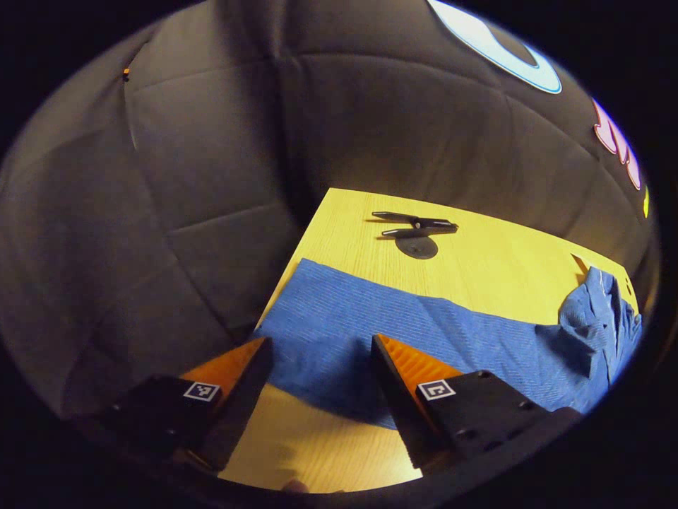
How far away from the viewer does the yellow table at (503,268) sit? Answer in a sentence.
Answer:
The yellow table at (503,268) lies at roughly 26.7 cm from the camera.
Can you tell me which is farther away, the surface at (324,313) or the surface at (270,196)? Answer in a sentence.
Answer:
Seen from the camera, of the surface at (324,313) and the surface at (270,196) the further one is the surface at (270,196).
The surface at (337,387) or the surface at (133,292): which one is farther away from the camera? Answer in a sentence.
Answer:
Between the surface at (337,387) and the surface at (133,292), the one lying at greater depth is the surface at (133,292).
